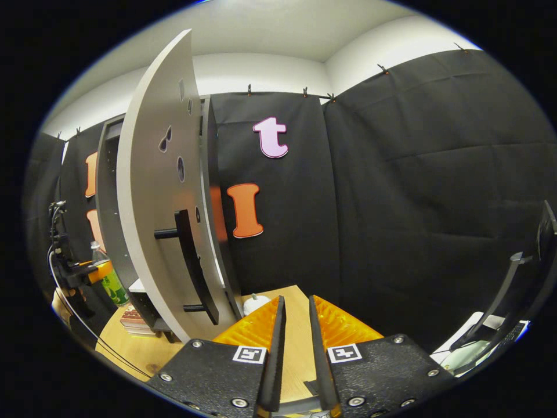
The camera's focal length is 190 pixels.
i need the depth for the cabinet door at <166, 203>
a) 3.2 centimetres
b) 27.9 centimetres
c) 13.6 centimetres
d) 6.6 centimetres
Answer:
d)
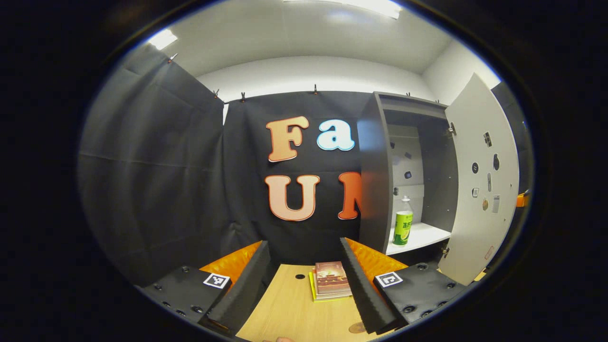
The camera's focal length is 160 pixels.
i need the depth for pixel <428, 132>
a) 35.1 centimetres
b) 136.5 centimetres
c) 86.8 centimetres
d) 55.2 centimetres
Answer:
d)
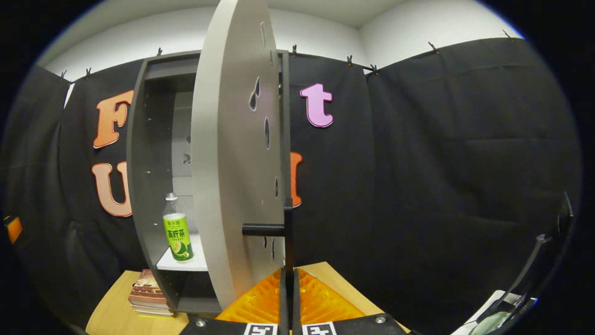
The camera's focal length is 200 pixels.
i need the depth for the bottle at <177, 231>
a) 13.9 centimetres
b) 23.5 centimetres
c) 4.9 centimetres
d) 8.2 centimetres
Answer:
a)
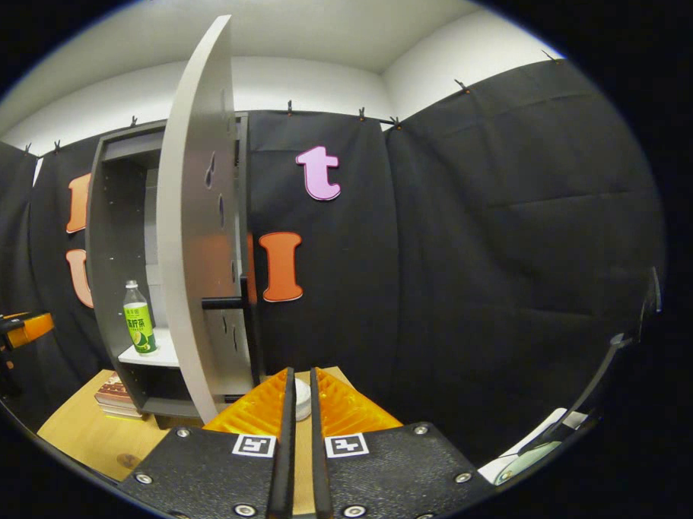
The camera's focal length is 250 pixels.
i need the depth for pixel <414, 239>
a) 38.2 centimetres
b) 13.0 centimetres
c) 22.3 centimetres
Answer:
a)
